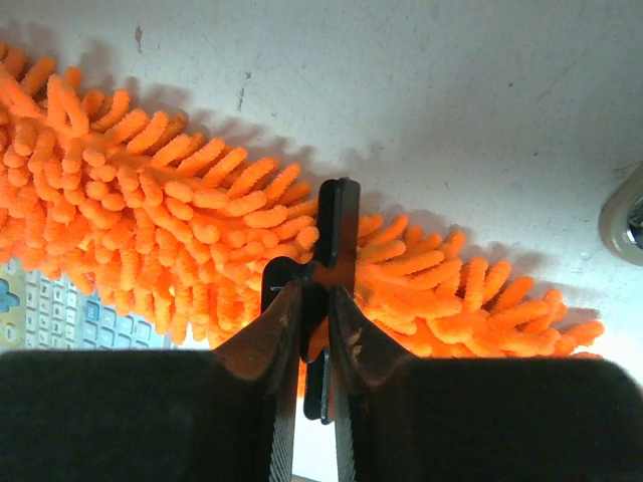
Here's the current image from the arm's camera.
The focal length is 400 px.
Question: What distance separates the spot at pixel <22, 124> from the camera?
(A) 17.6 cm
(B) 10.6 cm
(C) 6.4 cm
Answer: A

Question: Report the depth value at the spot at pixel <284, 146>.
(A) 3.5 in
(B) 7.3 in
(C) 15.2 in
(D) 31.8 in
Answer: B

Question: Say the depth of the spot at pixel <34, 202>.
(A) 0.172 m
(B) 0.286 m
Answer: A

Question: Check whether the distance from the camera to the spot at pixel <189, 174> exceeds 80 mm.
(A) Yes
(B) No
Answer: A

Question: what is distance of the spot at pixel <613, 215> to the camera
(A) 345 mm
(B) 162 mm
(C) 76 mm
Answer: B

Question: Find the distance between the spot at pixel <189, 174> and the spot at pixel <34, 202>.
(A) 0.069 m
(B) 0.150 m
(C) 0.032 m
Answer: A

